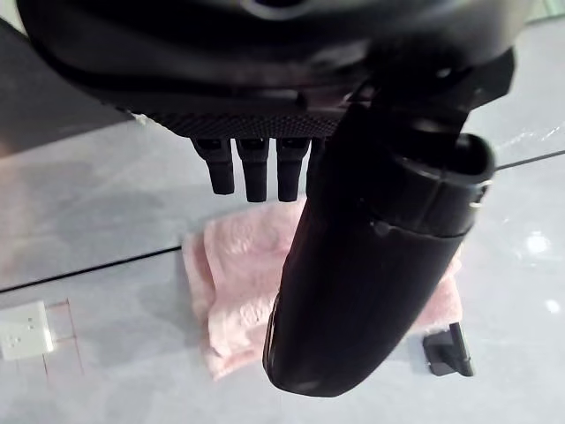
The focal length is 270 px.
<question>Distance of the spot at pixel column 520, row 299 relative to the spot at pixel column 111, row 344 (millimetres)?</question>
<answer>about 624 mm</answer>
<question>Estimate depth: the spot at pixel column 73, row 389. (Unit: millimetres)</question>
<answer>about 419 mm</answer>
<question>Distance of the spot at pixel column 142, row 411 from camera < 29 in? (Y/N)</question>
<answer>Y</answer>
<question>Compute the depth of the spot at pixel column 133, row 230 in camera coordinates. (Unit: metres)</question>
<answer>about 0.433 m</answer>
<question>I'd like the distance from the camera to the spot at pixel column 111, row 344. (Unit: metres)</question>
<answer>about 0.421 m</answer>
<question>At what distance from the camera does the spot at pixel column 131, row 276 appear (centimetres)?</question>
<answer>about 42.7 cm</answer>
